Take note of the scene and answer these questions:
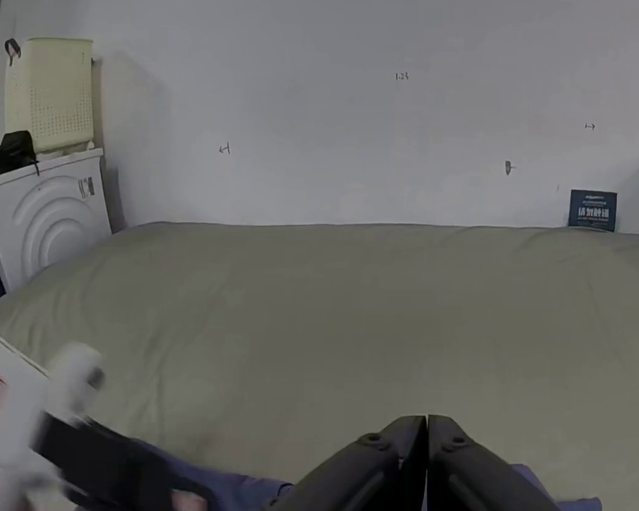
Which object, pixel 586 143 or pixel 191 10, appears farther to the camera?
pixel 191 10

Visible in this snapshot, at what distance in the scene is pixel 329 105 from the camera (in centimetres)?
106.9

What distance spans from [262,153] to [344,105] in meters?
0.328

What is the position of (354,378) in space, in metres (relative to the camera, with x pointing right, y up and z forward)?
(0.037, -0.145, 0.400)

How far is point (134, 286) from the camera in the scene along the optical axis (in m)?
0.765

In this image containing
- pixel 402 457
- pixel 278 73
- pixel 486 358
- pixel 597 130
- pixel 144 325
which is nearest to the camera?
pixel 402 457

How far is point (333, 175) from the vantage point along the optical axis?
1140 mm

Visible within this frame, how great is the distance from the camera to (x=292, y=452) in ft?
1.016

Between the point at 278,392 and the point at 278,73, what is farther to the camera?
the point at 278,73

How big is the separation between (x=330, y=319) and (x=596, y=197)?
0.967 meters

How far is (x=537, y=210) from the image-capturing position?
0.954 m

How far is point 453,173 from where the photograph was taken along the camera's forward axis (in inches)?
39.87

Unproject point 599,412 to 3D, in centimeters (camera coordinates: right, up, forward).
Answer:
(28.1, -17.0, 25.8)

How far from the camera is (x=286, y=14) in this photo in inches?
39.90

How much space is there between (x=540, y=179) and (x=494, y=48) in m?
0.443

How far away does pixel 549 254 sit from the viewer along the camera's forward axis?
2.225 feet

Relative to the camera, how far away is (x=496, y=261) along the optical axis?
2.236 feet

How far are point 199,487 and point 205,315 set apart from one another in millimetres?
371

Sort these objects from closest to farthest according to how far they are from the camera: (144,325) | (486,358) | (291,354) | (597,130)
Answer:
(486,358) → (291,354) → (144,325) → (597,130)

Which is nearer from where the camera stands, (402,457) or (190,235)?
(402,457)

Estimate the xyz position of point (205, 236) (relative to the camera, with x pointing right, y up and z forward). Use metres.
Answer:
(-0.378, 0.063, 1.134)

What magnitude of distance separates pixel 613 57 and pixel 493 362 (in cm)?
107.5

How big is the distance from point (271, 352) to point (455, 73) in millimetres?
931
